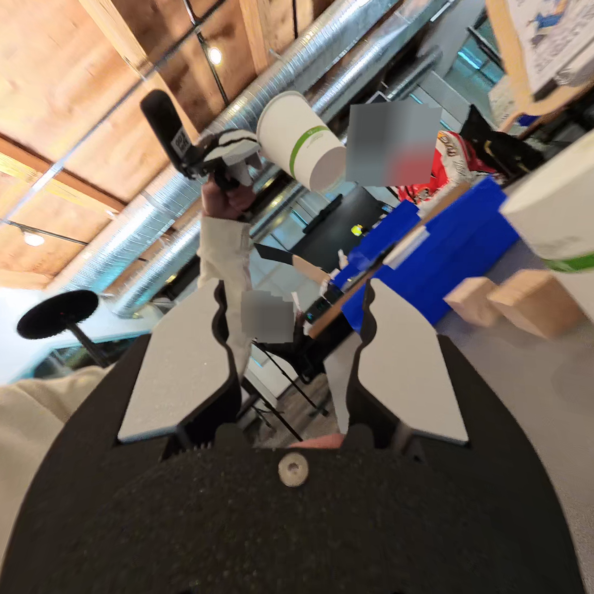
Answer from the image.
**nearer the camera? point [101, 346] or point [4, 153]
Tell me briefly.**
Closer: point [4, 153]

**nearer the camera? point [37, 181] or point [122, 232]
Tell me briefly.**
Closer: point [37, 181]

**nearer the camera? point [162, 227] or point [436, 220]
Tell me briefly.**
Closer: point [436, 220]

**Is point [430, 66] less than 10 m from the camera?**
yes

